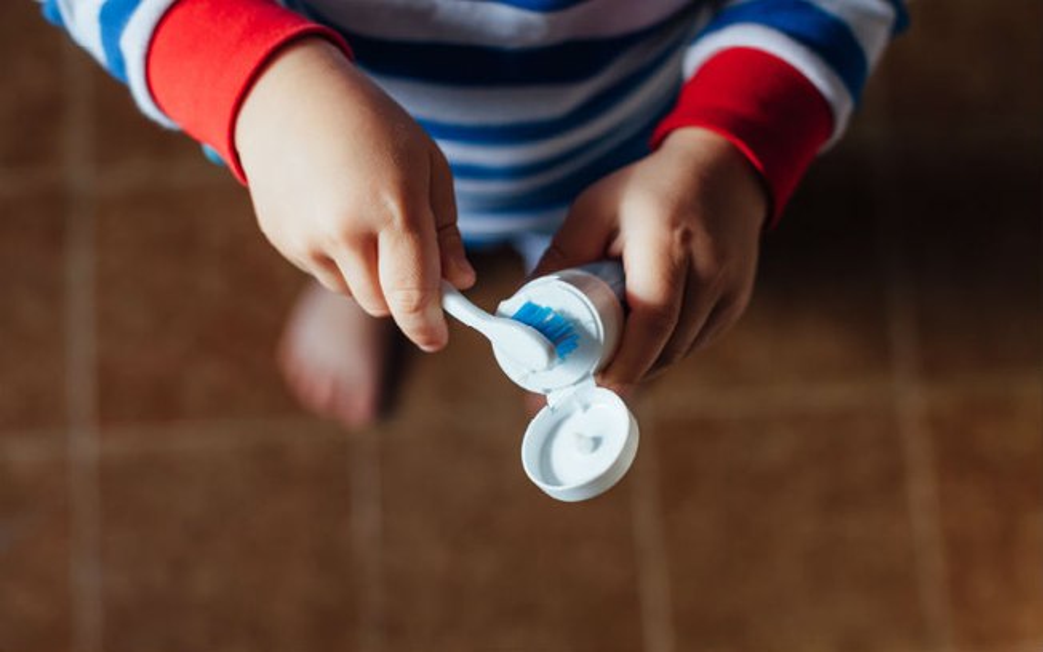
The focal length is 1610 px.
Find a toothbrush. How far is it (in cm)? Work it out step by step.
Location: (501, 331)
Opposite edges: (442, 294), (552, 361)
Apparent size = √((552 - 442)² + (361 - 294)²) = 129 px
Physical size ≈ 3.4 cm
Distance from the camera = focal length × physical size / apparent size = 1610 × 3.4 / 129 = 42.4 cm
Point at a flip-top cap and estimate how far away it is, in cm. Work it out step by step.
Location: (579, 443)
Opposite edges: (536, 485), (624, 403)
Apparent size = √((624 - 536)² + (485 - 403)²) = 120 px
Physical size ≈ 3.2 cm
Distance from the camera = focal length × physical size / apparent size = 1610 × 3.2 / 120 = 42.9 cm
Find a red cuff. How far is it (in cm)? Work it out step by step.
Location: (757, 115)
Opposite edges: (695, 75), (815, 154)
Apparent size = √((815 - 695)² + (154 - 75)²) = 144 px
Physical size ≈ 4.5 cm
Distance from the camera = focal length × physical size / apparent size = 1610 × 4.5 / 144 = 50.3 cm
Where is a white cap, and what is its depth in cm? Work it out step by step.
Location: (573, 395)
Opposite edges: (568, 270), (581, 499)
Apparent size = √((581 - 568)² + (499 - 270)²) = 229 px
Physical size ≈ 6.1 cm
Distance from the camera = focal length × physical size / apparent size = 1610 × 6.1 / 229 = 42.9 cm
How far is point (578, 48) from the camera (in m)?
0.54
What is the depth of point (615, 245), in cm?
47.9
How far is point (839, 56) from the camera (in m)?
0.51
